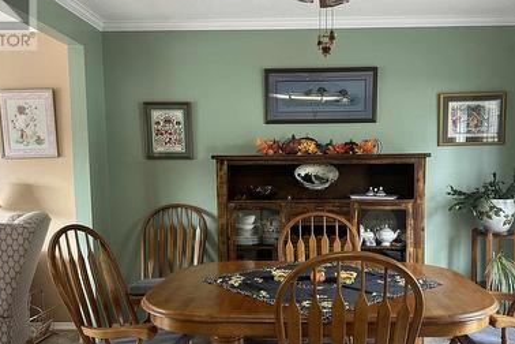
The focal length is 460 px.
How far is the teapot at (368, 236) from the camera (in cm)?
339.5
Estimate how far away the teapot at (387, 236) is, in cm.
335.1
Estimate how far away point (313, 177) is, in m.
3.371
